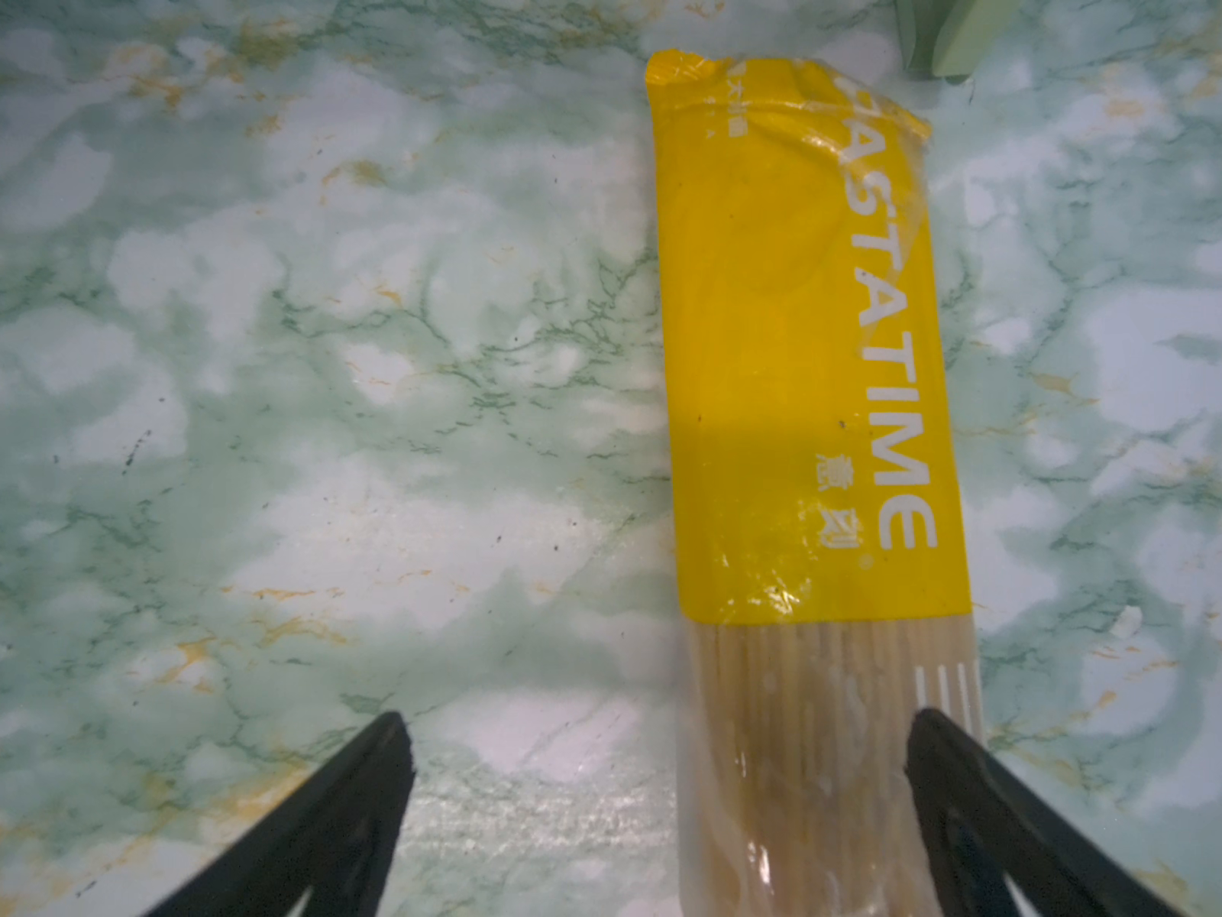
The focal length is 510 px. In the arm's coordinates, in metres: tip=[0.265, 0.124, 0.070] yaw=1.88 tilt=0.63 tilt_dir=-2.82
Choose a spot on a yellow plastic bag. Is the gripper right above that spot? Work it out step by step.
Yellow plastic bag: pixel (822, 565)
Spot straight below the gripper: (653, 658)
Gap right in the picture ≈ 0.041 m
Gap up in the picture ≈ 0.028 m
Picture right, in the arm's axes = (cos(yaw), sin(yaw)) = (cos(1.88), sin(1.88)) = (-0.304, 0.953)
Picture up, in the arm's axes = (-sin(yaw), cos(yaw)) = (-0.953, -0.304)
Move = gap right × picture right + gap up × picture up = 0.041 × (-0.304, 0.953) + 0.028 × (-0.953, -0.304) = (-0.039, 0.031) m
Goal = tip + move = (0.265, 0.124) + (-0.039, 0.031) = (0.226, 0.155) m
Distance to move = √((-0.039)² + 0.031²) = 0.050 m
Lined up (within 0.02 m)? 0.050 ≥ 0.02, so no
